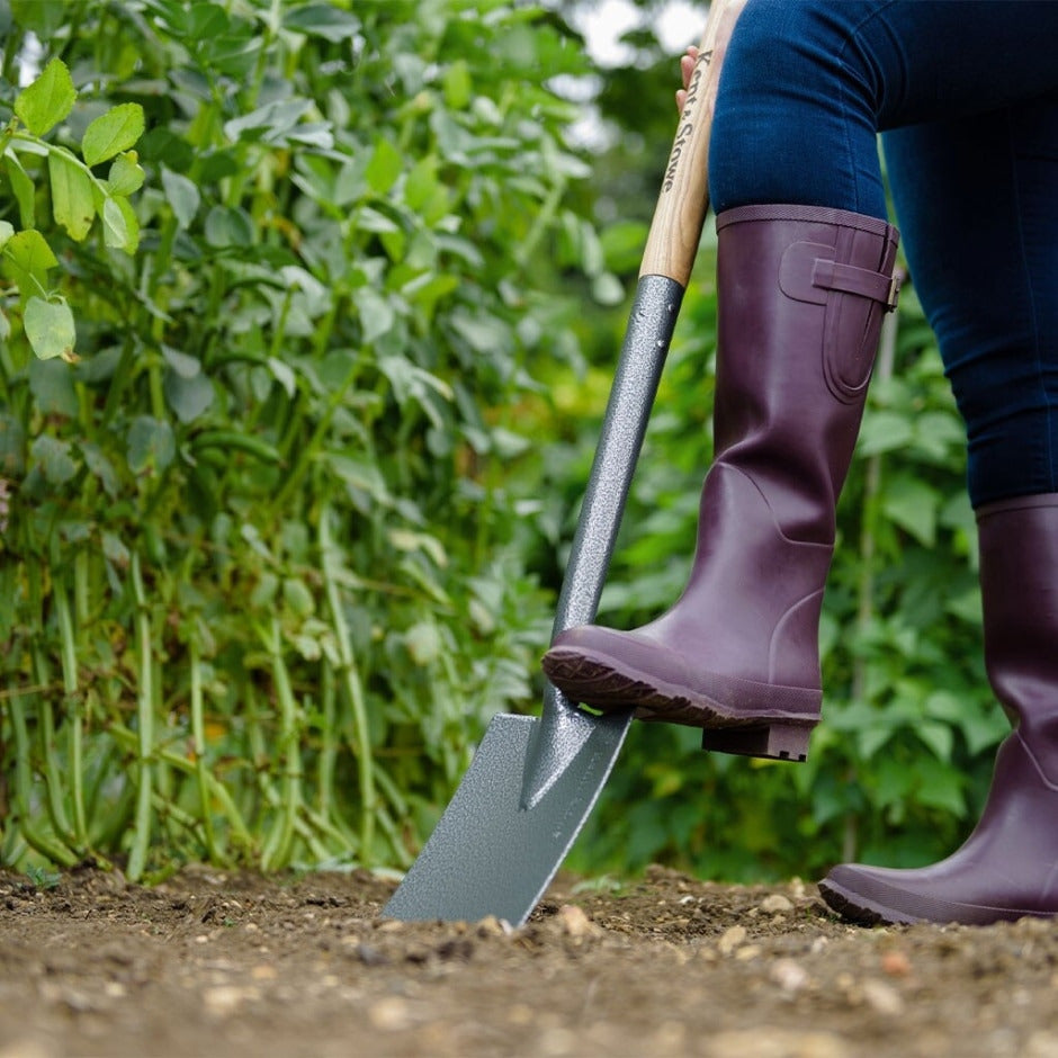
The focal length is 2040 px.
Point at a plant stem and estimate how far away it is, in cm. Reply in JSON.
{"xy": [350, 691], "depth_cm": 196.7}
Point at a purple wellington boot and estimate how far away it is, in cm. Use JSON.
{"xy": [760, 490], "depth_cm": 143.4}
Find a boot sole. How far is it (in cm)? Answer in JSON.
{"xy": [682, 708], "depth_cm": 135.7}
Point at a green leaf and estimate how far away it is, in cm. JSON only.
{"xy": [71, 195], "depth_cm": 145.0}
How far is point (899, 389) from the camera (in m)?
2.356
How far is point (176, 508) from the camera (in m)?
1.924
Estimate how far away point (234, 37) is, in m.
1.693
